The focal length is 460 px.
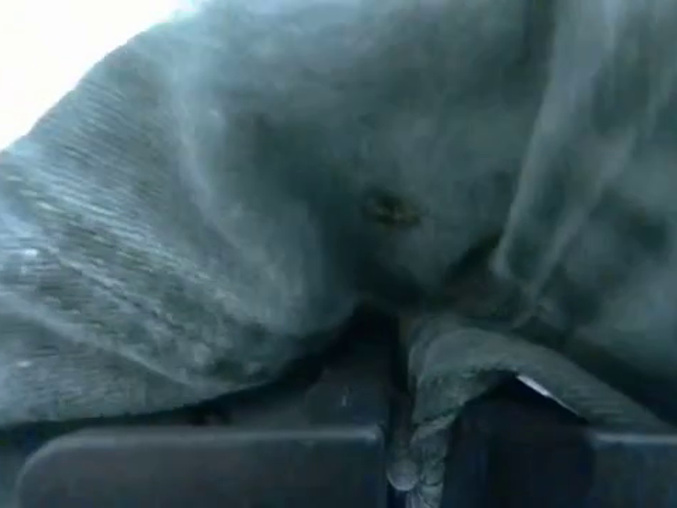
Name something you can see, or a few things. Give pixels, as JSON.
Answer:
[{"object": "grey hat", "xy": [416, 402]}]

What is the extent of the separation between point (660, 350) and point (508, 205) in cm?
4.6

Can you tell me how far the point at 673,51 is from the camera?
0.274 feet

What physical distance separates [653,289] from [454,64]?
63mm

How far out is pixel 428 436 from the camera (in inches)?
2.77

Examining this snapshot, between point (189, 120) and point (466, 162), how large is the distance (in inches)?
2.06

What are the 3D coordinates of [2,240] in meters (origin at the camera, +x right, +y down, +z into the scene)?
(-0.057, -0.002, 0.079)

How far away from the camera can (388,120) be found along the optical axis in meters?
0.087

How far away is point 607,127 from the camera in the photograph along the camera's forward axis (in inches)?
3.40

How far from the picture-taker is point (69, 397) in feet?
0.264

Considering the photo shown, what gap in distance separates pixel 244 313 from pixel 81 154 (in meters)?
0.039

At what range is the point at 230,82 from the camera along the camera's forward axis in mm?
84

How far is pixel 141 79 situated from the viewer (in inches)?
3.27

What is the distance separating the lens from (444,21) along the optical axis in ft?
0.271

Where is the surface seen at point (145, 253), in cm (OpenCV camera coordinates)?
(-3.4, 0.0, 8.1)
